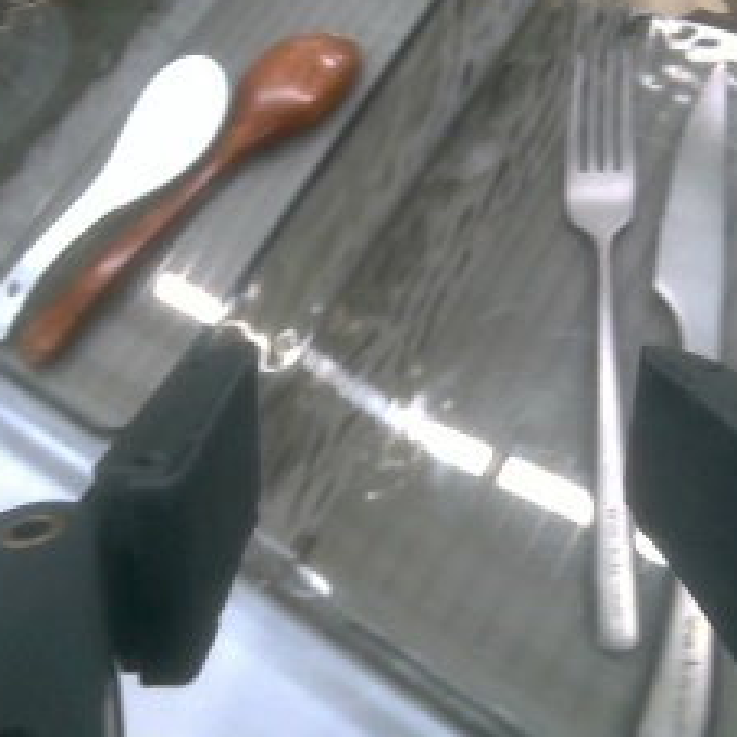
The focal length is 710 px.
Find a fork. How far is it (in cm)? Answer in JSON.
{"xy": [598, 174], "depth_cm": 25.4}
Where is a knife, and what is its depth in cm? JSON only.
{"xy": [689, 249], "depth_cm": 23.5}
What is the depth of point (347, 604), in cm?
21.0
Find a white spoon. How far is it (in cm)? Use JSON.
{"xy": [177, 115], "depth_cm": 27.9}
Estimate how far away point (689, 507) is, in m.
0.087
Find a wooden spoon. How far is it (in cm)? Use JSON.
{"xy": [301, 76], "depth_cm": 28.3}
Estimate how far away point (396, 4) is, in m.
0.314
